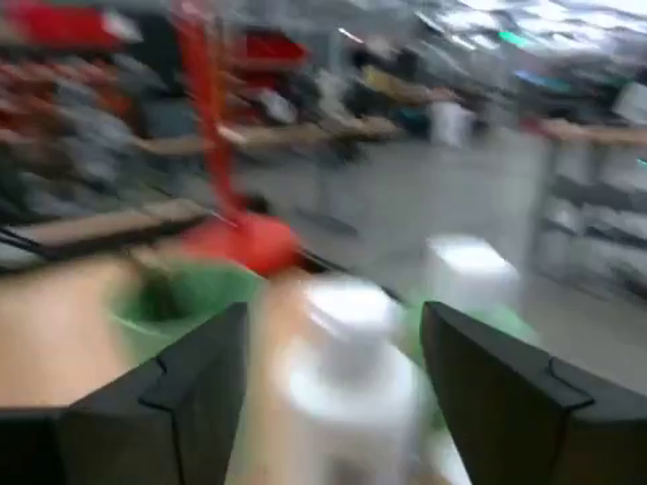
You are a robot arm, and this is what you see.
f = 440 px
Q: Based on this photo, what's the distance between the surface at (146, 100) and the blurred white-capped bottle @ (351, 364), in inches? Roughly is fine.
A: Looks like 84 inches.
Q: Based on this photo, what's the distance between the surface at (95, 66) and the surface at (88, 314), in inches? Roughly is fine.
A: Looks like 72 inches.
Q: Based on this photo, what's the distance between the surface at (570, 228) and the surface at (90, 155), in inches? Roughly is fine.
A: Looks like 103 inches.
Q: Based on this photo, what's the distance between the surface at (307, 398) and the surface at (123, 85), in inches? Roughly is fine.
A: Looks like 86 inches.
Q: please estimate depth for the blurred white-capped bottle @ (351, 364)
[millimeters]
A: 142 millimeters from the camera.
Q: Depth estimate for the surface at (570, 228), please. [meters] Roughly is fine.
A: 2.63 meters or so.
